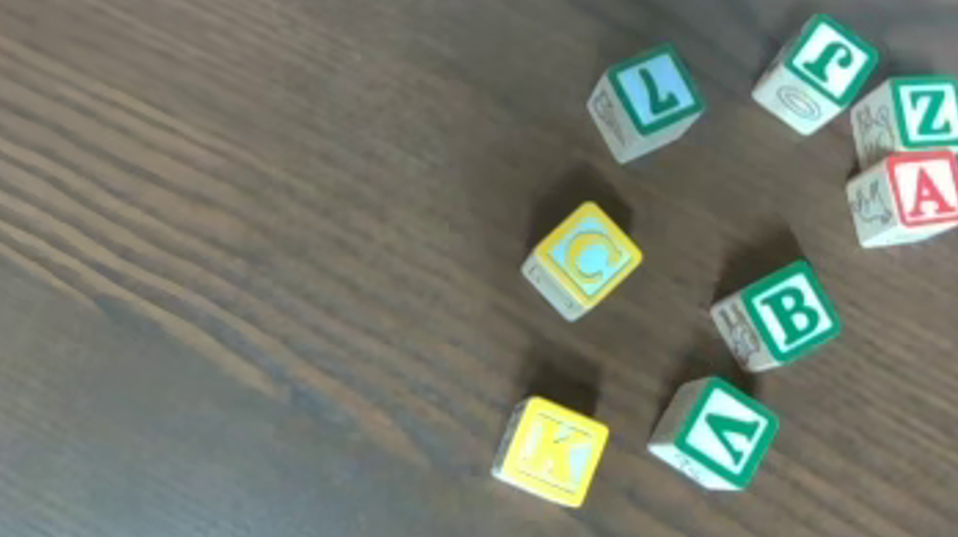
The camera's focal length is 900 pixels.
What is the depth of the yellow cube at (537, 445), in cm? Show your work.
Real size ≈ 3.3 cm
Opposite edges: (505, 432), (594, 469)
Apparent size = sqrt((594 - 505)^2 + (469 - 432)^2) = 96 px
Distance from the camera = focal length * real size / apparent size = 900 * 3.3 / 96 = 30.9 cm
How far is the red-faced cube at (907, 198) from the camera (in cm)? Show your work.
Real size ≈ 3.4 cm
Opposite edges: (897, 156), (919, 242)
Apparent size = sqrt((919 - 897)^2 + (242 - 156)^2) = 89 px
Distance from the camera = focal length * real size / apparent size = 900 * 3.4 / 89 = 34.4 cm
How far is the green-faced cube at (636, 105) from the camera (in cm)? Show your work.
Real size ≈ 3.9 cm
Opposite edges: (599, 125), (692, 78)
Apparent size = sqrt((692 - 599)^2 + (125 - 78)^2) = 104 px
Distance from the camera = focal length * real size / apparent size = 900 * 3.9 / 104 = 33.8 cm
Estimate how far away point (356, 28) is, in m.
0.362
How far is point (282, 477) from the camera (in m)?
0.328
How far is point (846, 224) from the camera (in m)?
0.366
